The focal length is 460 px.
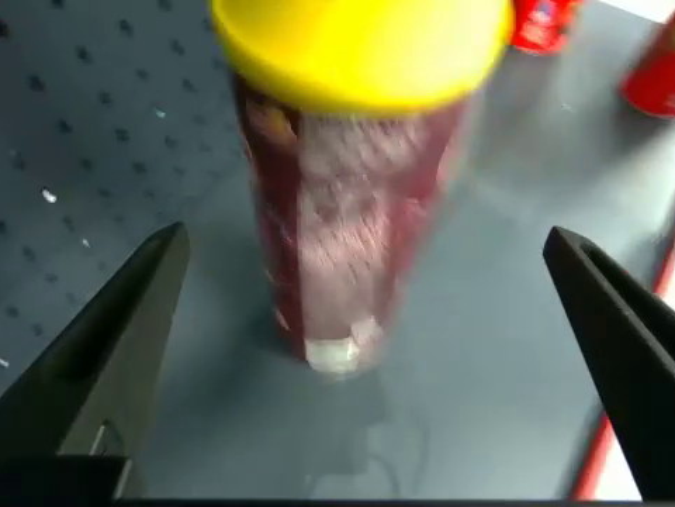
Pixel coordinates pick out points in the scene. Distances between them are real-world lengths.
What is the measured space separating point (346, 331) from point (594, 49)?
0.421 m

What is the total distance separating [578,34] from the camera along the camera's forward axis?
18.71 inches

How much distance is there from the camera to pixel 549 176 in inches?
14.27

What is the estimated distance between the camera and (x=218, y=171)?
350 millimetres

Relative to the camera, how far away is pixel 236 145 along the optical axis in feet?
1.164

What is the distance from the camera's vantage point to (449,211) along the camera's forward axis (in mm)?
341

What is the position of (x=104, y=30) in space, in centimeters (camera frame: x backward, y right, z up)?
(-22.3, -11.3, 10.8)

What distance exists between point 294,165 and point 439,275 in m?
0.199

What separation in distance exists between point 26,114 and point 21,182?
0.034 m

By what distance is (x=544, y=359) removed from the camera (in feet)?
0.910

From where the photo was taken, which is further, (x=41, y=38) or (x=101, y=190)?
(x=101, y=190)

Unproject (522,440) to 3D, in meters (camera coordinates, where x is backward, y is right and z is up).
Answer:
(-0.253, 0.102, -0.103)

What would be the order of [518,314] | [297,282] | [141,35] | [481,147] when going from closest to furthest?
[297,282] → [141,35] → [518,314] → [481,147]

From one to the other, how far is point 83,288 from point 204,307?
0.253ft

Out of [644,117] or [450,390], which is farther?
[644,117]

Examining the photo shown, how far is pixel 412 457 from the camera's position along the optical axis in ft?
0.815

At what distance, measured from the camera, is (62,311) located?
0.284 m

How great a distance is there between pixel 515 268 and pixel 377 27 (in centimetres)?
24.7

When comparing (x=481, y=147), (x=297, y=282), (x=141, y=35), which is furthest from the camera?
(x=481, y=147)

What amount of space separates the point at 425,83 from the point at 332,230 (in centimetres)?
6.1

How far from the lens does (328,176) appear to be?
0.133 meters

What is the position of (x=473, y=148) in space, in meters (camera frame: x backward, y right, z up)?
(-0.379, 0.111, 0.085)

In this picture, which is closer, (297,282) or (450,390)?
(297,282)
